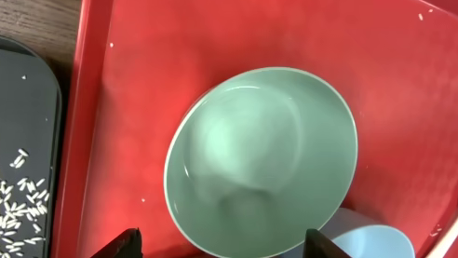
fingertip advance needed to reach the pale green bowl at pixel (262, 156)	5 in
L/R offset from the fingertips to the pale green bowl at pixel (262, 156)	1 in right
